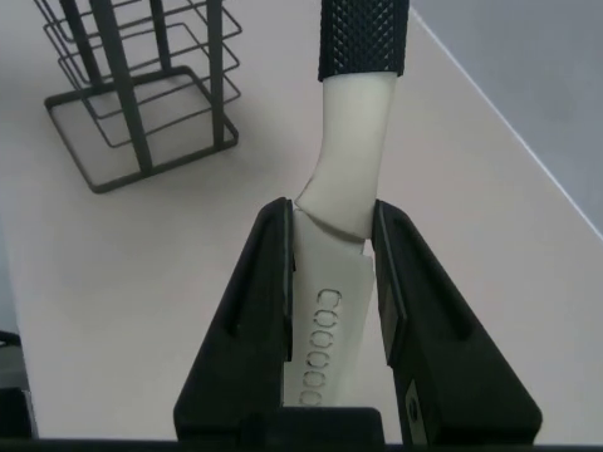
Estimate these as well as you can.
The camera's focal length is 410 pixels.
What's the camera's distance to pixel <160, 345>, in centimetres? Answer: 30.7 centimetres
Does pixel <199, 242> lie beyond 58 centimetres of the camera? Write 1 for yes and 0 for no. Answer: 0
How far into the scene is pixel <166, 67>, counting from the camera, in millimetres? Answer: 439 millimetres
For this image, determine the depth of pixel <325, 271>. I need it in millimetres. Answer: 115 millimetres
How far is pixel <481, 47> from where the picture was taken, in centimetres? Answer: 51.9 centimetres
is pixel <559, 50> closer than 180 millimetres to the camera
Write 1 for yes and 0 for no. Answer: 0
